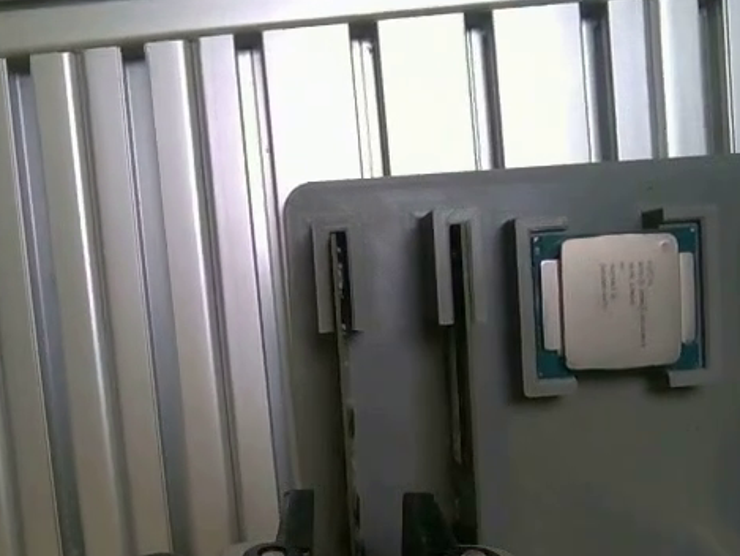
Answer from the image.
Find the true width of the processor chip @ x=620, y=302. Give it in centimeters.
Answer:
3.8
